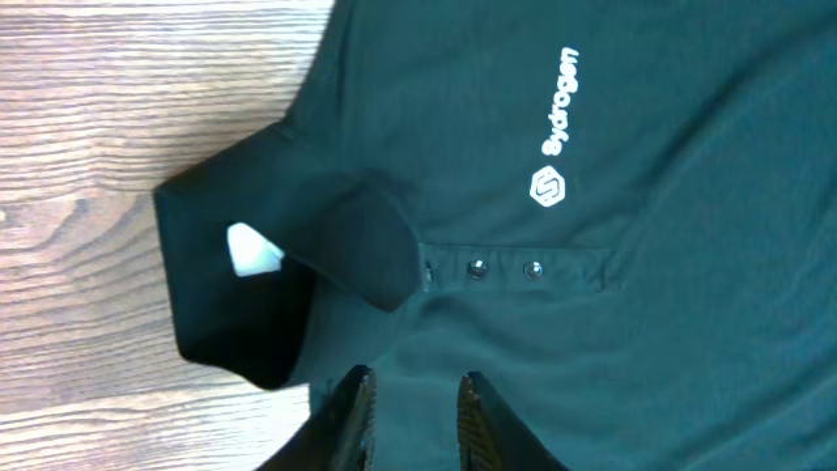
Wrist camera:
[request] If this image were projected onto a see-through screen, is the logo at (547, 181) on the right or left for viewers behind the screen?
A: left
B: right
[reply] A
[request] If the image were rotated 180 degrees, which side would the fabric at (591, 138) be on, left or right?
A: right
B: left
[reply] B
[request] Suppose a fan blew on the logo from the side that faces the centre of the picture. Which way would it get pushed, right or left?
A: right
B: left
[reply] A
